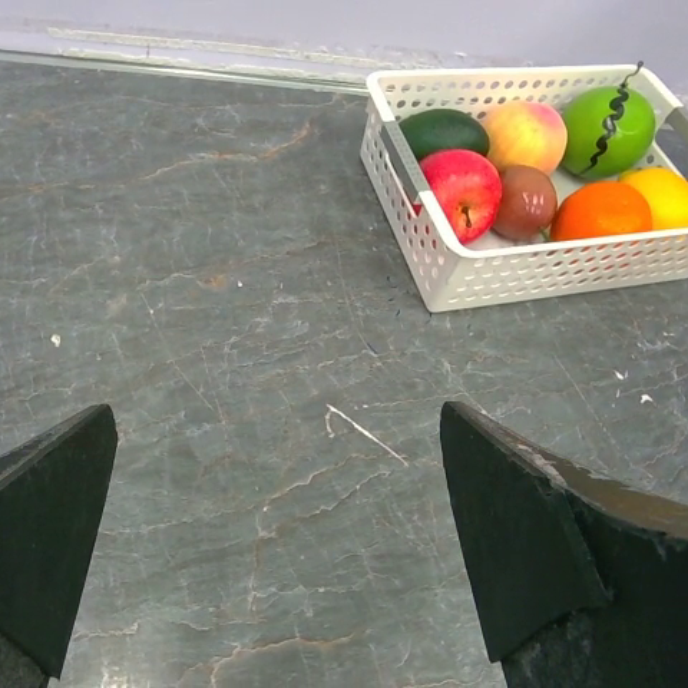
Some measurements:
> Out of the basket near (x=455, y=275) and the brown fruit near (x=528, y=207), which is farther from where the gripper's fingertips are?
brown fruit
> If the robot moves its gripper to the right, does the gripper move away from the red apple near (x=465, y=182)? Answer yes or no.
no
